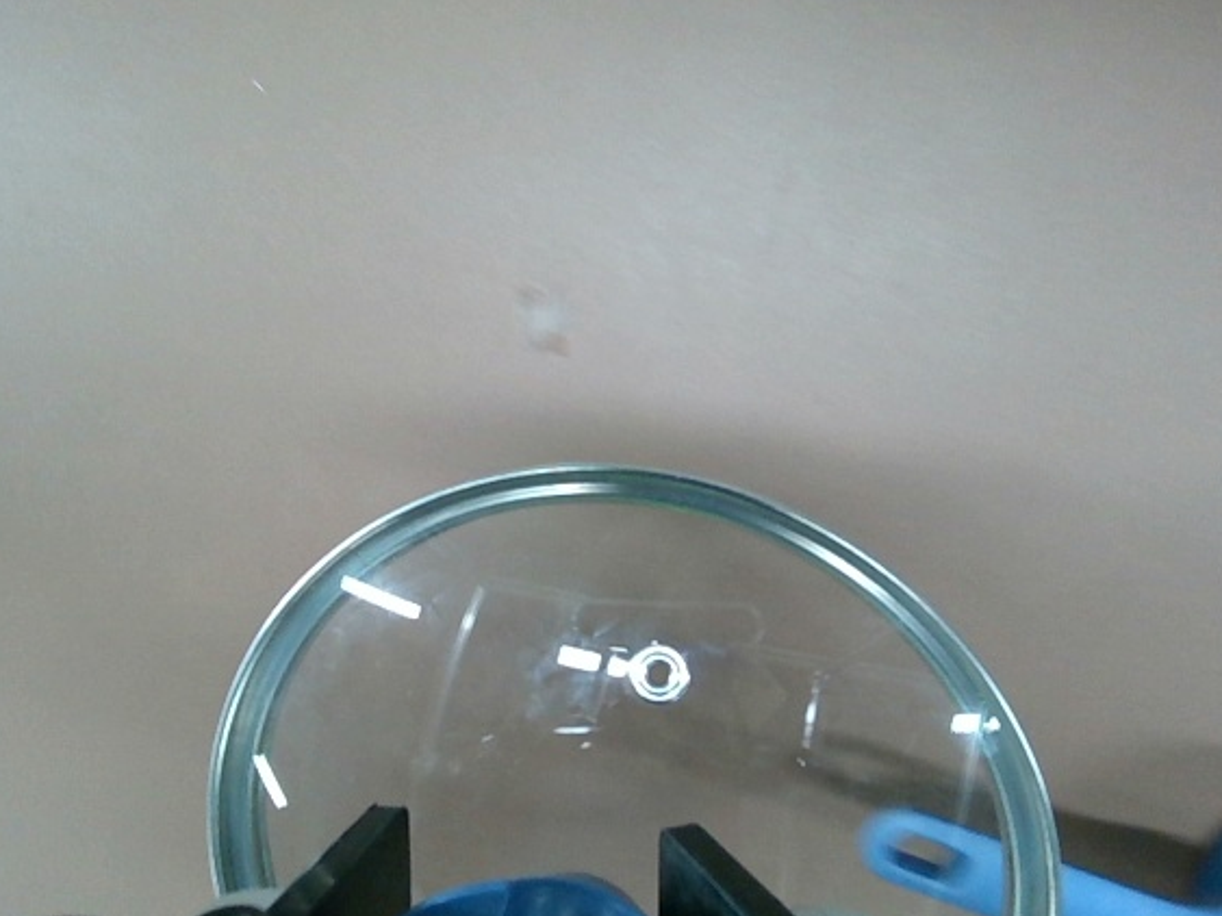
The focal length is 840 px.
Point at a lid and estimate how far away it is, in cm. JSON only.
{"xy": [528, 700], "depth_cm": 47.4}
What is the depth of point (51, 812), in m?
0.474
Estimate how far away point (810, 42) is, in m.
0.333
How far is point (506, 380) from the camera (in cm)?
38.1
